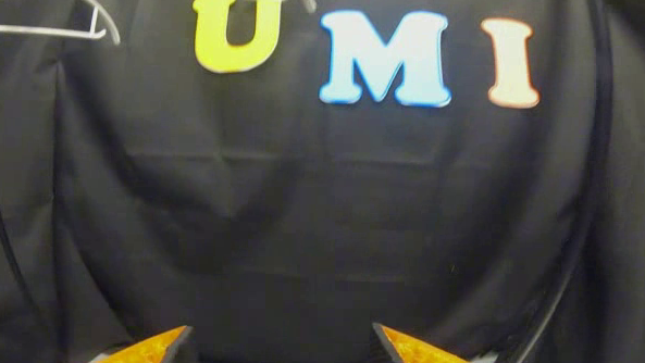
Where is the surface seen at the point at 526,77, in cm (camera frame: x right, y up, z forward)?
(58.6, 33.0, 81.9)

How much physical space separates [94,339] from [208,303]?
547 millimetres

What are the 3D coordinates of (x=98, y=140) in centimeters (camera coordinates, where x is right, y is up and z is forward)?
(-68.8, 14.8, 90.3)

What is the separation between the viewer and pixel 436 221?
35.41 inches

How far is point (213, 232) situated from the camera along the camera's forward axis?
3.014ft

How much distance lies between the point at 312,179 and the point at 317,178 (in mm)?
12

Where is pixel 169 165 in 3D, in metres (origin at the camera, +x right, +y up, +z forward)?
(-0.426, 0.051, 0.899)

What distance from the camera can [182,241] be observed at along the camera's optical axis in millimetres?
928

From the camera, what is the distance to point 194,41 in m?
0.861

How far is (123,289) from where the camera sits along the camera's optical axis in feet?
3.110

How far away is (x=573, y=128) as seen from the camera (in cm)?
81.3

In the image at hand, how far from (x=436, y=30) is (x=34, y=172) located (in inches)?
51.40

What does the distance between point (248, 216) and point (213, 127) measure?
0.953 ft

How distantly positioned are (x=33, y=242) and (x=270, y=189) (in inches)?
32.21

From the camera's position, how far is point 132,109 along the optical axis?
892mm

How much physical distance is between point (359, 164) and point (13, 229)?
1069 mm

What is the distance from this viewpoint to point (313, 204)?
0.904 metres

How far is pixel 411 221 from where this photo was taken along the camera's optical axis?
90.3cm
